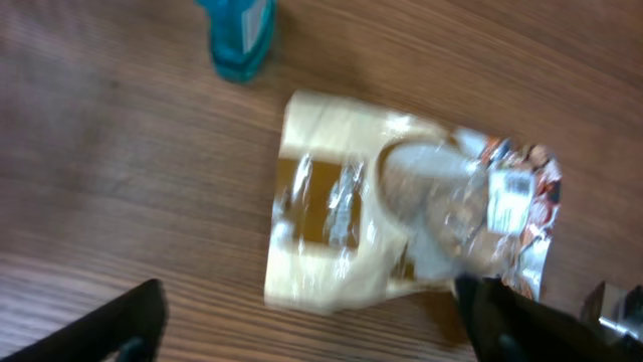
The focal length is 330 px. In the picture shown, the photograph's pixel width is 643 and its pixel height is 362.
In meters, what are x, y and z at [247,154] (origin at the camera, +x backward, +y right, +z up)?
(-0.248, -0.056, 0.021)

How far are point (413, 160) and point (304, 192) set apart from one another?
86 mm

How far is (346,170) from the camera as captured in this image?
24.3 centimetres

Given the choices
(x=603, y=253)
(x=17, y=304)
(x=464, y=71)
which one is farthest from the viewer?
(x=603, y=253)

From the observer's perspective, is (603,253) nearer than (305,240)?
No

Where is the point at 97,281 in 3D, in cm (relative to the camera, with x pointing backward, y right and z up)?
(-22.6, -15.7, -7.0)

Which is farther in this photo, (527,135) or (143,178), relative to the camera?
(527,135)

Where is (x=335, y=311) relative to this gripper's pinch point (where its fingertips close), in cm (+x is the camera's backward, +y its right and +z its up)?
(-16.3, 1.1, -6.9)

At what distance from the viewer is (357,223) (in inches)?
9.56

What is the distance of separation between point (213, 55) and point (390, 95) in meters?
0.141

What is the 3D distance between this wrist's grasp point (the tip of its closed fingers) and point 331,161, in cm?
15.6

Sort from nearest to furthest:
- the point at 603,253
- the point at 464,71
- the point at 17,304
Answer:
the point at 17,304
the point at 464,71
the point at 603,253

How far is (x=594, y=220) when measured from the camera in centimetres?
30.8

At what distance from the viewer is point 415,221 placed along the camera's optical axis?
0.808 feet

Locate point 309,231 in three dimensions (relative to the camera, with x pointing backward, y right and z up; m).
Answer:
(-0.240, -0.009, -0.037)

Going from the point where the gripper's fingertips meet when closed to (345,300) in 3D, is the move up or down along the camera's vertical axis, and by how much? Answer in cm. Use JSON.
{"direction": "down", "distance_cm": 5.8}

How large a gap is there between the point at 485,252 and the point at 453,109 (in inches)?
4.82

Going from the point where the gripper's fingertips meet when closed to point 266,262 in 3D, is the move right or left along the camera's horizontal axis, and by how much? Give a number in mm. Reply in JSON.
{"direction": "left", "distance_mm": 41}

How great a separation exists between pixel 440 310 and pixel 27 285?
1.010 ft

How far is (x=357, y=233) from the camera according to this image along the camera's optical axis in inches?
9.55

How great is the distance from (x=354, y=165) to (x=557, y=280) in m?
0.226

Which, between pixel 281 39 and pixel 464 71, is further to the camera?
pixel 464 71

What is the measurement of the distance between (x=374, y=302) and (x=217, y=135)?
0.592 feet

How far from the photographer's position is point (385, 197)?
245 mm

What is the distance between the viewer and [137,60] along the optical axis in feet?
0.767

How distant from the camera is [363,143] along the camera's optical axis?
250 millimetres

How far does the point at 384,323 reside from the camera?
266 millimetres
